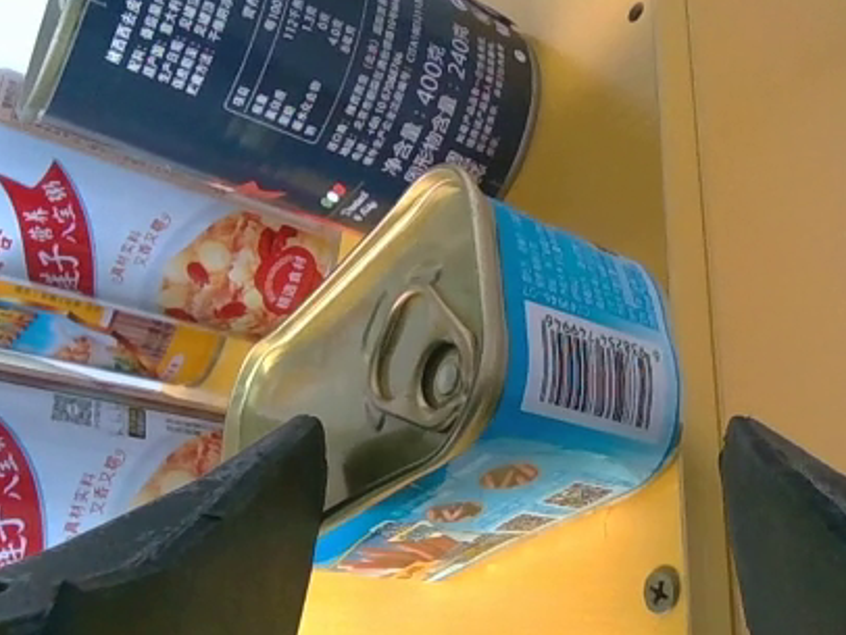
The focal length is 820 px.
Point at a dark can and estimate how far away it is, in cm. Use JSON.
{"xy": [230, 32], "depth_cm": 16.8}
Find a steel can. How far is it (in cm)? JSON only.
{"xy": [480, 359], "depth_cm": 12.4}
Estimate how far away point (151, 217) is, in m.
0.253
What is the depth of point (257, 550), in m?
0.107
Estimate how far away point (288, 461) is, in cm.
12.1
